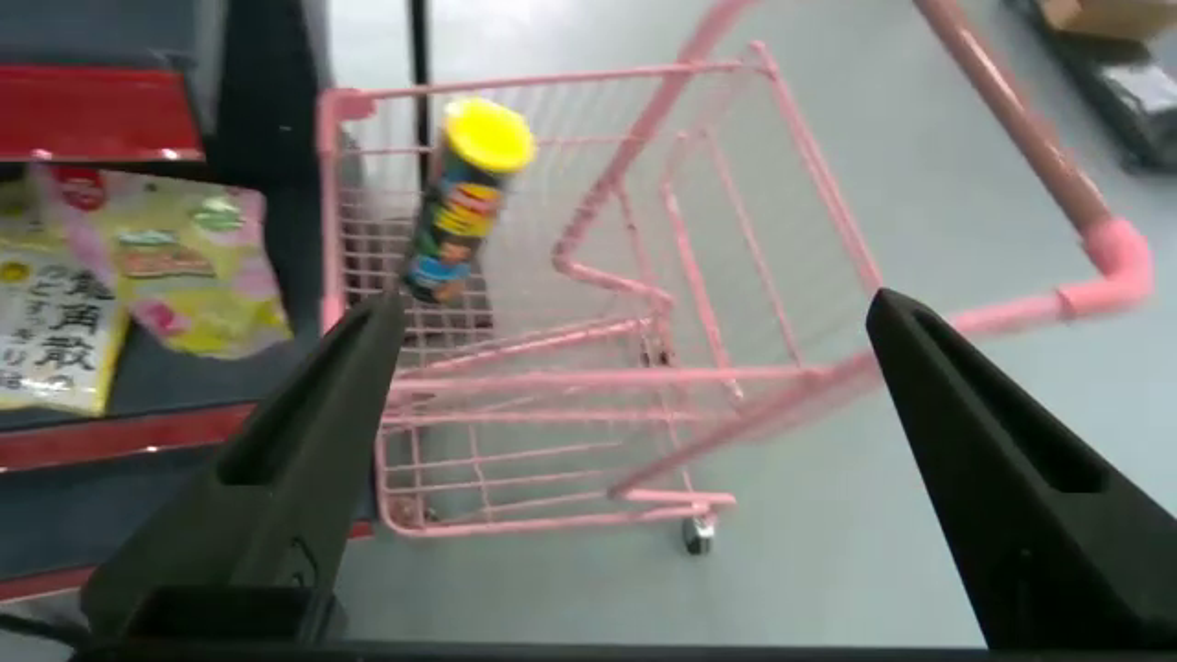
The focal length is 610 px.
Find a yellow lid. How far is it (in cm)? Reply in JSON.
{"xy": [488, 131], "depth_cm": 46.3}
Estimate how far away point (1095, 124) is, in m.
2.246
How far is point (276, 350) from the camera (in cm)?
65.2
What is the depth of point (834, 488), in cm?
131.3
